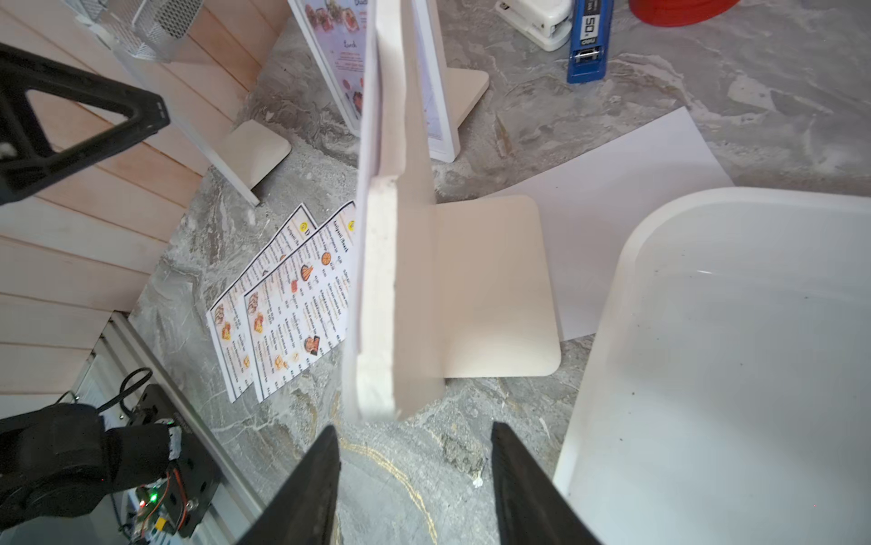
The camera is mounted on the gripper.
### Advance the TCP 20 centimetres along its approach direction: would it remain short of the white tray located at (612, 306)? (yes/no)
no

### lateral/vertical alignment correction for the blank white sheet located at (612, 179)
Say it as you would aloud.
right sixteen centimetres; up four centimetres

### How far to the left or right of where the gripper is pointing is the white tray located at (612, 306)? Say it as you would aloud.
right eleven centimetres

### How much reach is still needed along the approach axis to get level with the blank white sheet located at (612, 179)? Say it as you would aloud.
twenty centimetres

